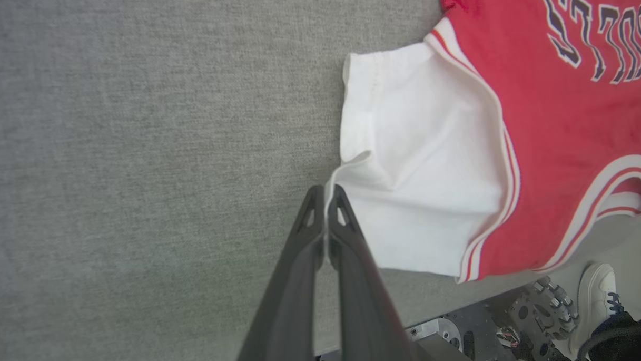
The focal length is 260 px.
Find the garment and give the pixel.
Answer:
(534, 126)

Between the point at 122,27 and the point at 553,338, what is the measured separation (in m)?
0.711

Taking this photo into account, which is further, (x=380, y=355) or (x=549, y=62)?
(x=549, y=62)

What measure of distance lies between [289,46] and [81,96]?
0.288 ft

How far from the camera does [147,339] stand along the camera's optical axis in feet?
0.394

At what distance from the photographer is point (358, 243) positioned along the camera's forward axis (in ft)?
0.248

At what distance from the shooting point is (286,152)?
122 mm

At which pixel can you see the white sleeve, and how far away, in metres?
(417, 178), 0.136 metres

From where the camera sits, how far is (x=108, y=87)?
0.099 m

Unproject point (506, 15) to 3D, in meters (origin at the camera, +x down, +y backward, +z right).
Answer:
(-0.097, -0.146, 0.110)

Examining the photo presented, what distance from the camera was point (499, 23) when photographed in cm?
14.4

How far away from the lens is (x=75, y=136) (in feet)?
0.321

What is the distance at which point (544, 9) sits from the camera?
0.510ft

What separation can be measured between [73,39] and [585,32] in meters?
0.298

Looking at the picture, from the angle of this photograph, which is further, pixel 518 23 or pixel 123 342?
pixel 518 23

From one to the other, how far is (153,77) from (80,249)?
7.9 cm

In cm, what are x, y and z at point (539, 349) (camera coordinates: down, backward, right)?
(30.0, -44.3, 38.7)

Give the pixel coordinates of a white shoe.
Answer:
[596,295]

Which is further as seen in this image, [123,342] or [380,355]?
[123,342]

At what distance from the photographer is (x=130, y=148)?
10.4 cm
